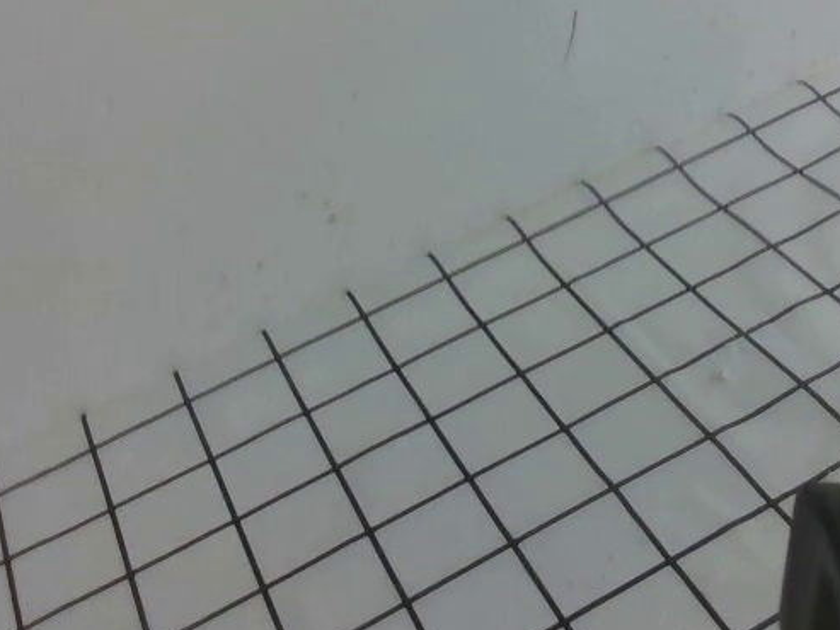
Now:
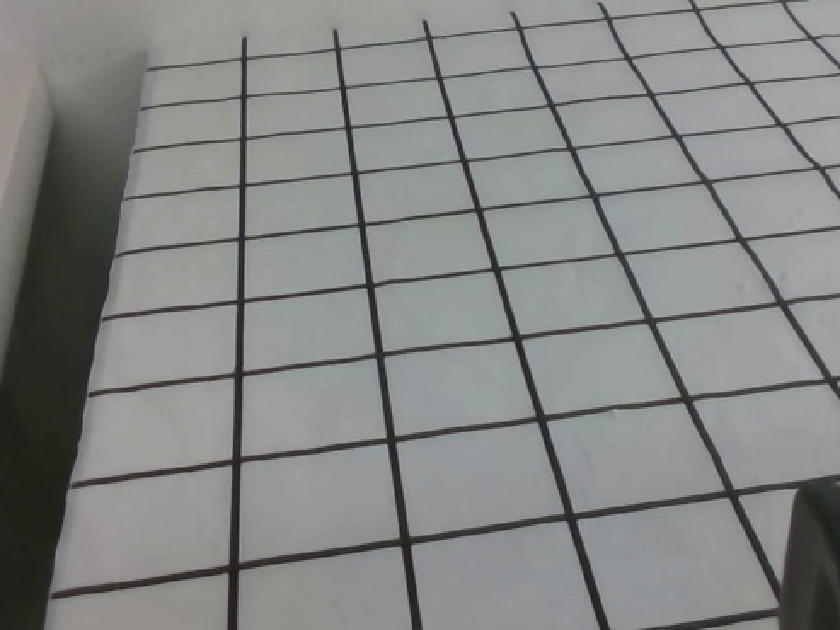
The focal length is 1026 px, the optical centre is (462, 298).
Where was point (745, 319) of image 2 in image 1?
out of view
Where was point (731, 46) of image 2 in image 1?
[491, 316]
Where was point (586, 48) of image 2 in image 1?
[352, 362]
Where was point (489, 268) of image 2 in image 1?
out of view
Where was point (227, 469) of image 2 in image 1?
out of view
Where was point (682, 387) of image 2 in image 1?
out of view
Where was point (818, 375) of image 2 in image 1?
out of view
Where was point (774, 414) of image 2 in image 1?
out of view
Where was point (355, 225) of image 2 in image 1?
out of view
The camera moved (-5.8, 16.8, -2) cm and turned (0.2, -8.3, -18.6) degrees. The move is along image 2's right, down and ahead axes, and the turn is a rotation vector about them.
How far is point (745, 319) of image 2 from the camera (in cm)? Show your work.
Match in image 1: out of view, so can't triangulate
Depth by eye ≈ 39.0 cm
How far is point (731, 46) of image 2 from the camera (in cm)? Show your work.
Match in image 1: (491, 316)
Lens distortion: small
Corrected for the turn = (491, 316) rotated by (-0.2, 8.3, 18.6) degrees = (631, 352)
Parallax in y = 352 - 46 = 306 px
Pixels from centre = 352 - 298 = 54 px
Depth = (focal length · move down - pixels from centre · move ahead) / parallax = (1026 · 16.8 - 54 · (-2)) / 306 = (17236.8 - (-108)) / 306 = 17344.8 / 306 = 56.7 cm
